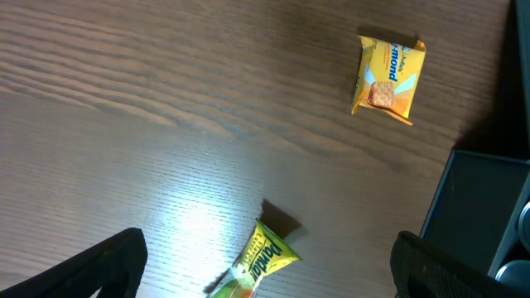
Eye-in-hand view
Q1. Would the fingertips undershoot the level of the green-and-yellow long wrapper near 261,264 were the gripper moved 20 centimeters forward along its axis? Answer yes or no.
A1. no

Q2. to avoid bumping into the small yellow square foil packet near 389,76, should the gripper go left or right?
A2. left

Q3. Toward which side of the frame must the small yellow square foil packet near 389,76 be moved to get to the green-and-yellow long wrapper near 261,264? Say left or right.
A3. left

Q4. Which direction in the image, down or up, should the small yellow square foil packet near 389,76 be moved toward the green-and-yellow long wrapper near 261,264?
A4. down

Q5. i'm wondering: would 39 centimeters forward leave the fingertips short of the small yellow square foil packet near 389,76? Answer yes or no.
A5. no

